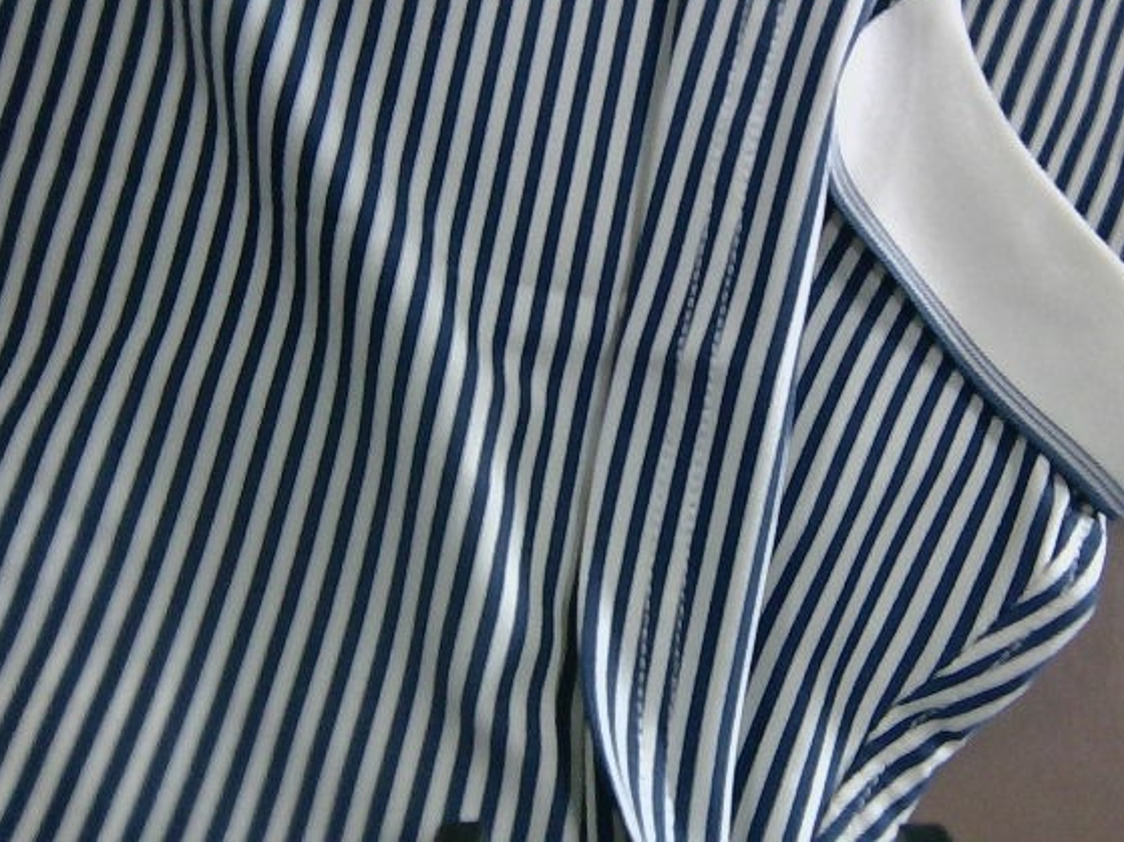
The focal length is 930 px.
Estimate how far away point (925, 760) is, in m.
0.188
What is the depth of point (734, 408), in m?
0.177
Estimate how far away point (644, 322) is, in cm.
18.1
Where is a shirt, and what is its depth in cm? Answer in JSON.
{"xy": [564, 388], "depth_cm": 18.2}
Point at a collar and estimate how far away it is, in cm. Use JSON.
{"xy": [1052, 324], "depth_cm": 19.1}
